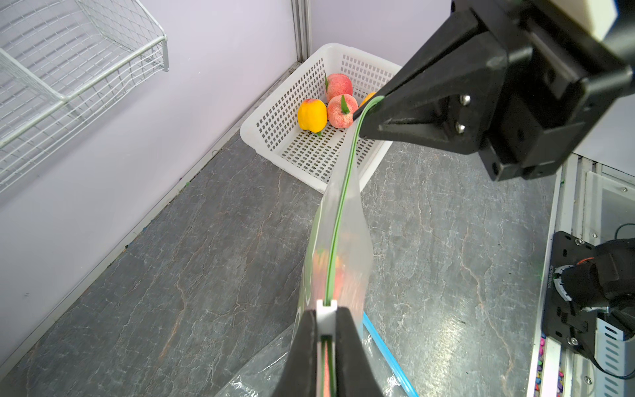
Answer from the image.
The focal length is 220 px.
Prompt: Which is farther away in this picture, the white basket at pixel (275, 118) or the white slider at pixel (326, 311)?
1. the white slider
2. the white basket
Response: 2

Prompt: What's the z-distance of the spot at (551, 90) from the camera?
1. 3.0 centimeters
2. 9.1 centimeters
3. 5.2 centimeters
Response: 2

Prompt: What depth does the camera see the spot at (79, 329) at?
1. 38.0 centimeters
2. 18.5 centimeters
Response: 1

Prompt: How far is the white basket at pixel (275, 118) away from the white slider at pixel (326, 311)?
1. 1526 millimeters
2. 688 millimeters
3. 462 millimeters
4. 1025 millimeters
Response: 3

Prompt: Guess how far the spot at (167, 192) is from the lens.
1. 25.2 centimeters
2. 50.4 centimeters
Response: 2

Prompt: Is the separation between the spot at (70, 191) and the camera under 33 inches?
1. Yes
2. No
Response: 1

